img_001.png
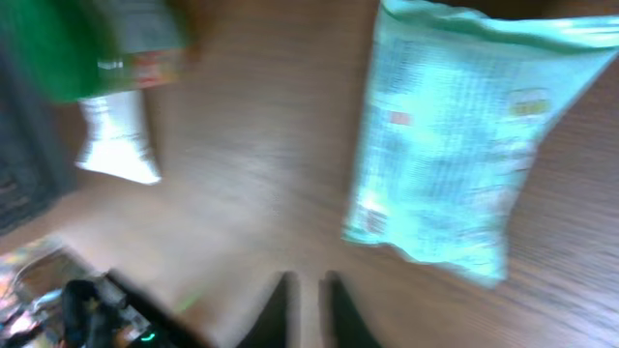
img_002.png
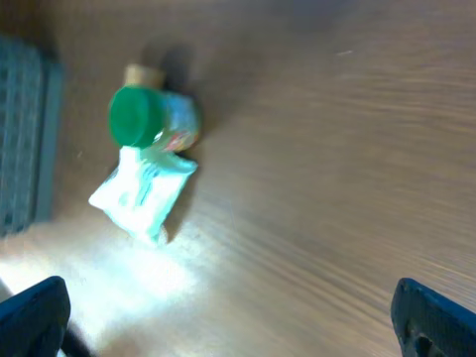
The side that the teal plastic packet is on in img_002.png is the left.
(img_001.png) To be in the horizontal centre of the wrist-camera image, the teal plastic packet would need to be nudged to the left.
